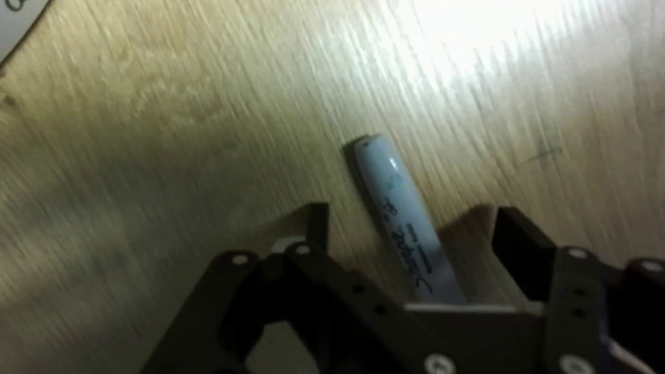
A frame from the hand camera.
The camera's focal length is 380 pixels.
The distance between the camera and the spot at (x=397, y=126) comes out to 169 mm.
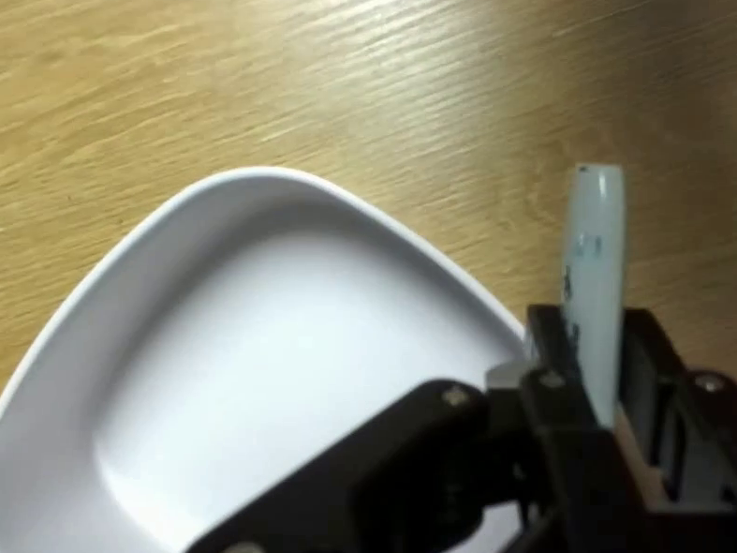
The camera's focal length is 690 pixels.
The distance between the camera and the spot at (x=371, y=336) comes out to 291 mm.
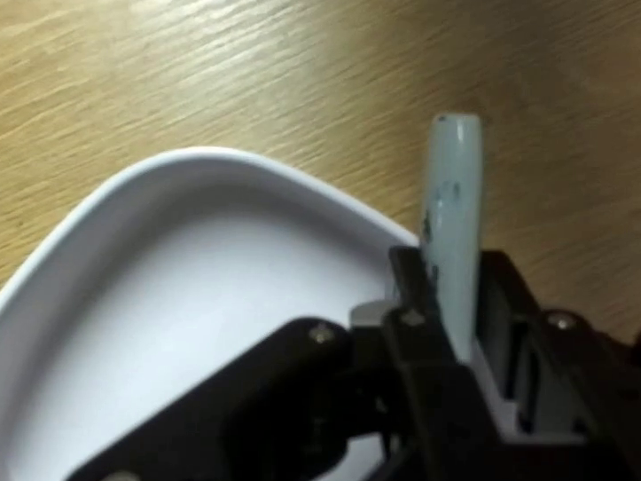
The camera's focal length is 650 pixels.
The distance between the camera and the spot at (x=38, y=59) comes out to 247 mm.
